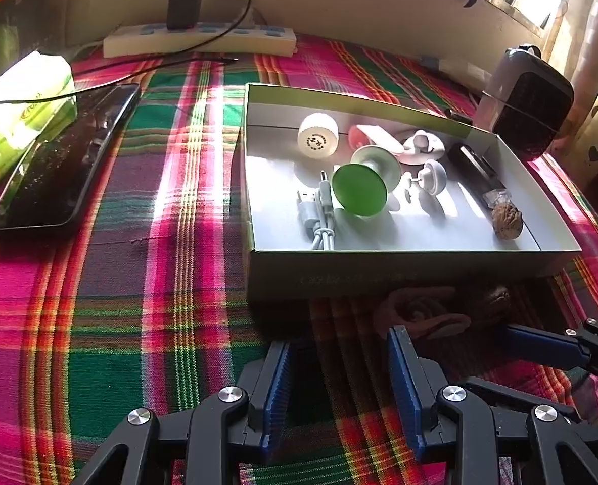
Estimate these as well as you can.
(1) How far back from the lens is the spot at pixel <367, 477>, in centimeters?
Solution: 9.6 centimeters, roughly.
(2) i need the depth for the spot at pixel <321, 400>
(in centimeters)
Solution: 11.5 centimeters.
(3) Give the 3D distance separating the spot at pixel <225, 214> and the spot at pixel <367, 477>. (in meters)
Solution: 0.145 meters
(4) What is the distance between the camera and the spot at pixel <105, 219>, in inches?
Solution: I'd say 5.9 inches.
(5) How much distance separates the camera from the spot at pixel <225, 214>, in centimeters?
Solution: Close to 16.7 centimeters.
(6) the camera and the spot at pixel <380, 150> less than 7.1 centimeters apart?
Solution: No.
